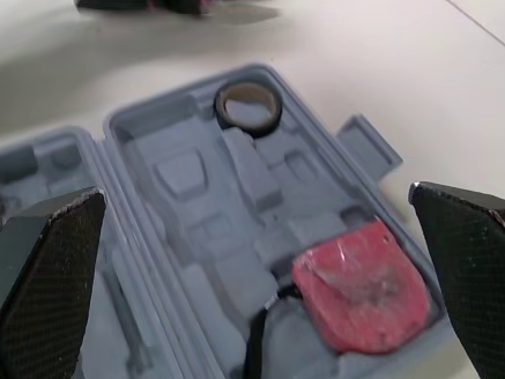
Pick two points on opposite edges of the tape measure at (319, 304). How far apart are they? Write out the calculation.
True span ≈ 4.7 cm
Opposite edges: (299, 256), (339, 352)
Span in pixels = √((339 - 299)² + (352 - 256)²) = 104 px
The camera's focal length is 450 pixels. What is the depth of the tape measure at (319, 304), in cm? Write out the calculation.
Depth = focal length × true span / span in pixels = 450 × 4.7 / 104 = 20.3 cm
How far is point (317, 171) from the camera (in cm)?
26.9
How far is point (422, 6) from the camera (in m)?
0.382
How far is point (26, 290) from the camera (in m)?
0.063
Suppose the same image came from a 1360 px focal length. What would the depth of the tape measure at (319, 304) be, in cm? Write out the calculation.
Depth = focal length × true span / span in pixels = 1360 × 4.7 / 104 = 61.5 cm
